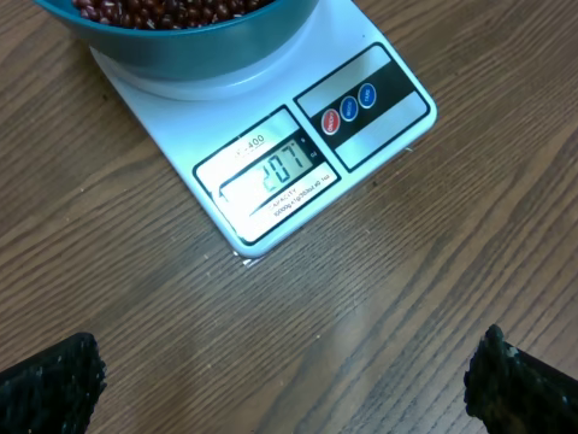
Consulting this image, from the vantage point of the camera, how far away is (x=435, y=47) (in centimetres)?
26.7

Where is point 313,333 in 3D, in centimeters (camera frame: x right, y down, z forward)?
(1.4, 6.7, 22.4)

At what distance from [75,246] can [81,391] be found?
0.165 m

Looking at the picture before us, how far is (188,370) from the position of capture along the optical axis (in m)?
0.218

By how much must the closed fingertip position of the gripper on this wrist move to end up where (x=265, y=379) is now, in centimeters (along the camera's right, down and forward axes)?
(-1.3, 5.6, 12.2)

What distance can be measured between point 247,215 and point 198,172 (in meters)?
0.037

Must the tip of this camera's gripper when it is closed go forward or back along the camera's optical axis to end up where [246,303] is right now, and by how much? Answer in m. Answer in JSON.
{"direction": "forward", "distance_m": 0.131}

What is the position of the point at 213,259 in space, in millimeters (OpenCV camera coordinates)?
(-44, 25, 232)

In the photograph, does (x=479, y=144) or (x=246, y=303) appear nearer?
(x=246, y=303)

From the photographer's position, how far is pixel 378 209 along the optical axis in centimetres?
24.1

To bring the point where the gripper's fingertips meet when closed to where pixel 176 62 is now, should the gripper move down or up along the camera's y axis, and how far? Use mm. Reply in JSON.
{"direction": "up", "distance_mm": 104}

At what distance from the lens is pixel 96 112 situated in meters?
0.250

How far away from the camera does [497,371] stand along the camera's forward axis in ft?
0.286

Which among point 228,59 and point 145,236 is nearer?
point 228,59

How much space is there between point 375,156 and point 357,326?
0.100m

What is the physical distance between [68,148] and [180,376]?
15.5 cm

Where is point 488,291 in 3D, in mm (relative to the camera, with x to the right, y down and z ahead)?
(119, 44, 231)

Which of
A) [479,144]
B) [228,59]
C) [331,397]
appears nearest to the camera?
[228,59]

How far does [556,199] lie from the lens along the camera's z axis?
24.5cm

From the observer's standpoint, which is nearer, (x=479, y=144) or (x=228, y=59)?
(x=228, y=59)

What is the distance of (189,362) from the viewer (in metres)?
0.218

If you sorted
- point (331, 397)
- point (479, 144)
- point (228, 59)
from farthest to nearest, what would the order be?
point (479, 144) → point (331, 397) → point (228, 59)

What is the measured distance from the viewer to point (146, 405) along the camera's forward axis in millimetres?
213

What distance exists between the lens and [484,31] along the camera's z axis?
0.271 m

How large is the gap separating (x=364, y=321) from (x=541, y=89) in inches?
7.80

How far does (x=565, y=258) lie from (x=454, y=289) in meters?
0.074

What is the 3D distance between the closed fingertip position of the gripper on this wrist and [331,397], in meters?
0.140
